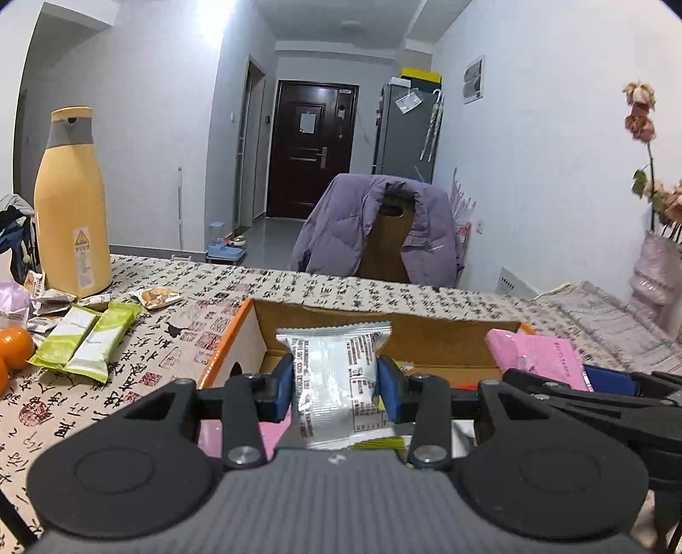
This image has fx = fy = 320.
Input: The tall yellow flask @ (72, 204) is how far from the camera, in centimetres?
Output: 34.6 centimetres.
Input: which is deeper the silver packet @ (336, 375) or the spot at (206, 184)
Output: The spot at (206, 184).
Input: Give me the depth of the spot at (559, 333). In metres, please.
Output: 0.481 metres.
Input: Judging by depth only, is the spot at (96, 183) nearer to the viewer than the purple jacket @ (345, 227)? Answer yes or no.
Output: Yes.
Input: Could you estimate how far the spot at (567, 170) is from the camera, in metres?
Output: 0.960 metres.
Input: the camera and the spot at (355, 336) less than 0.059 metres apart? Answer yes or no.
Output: No.
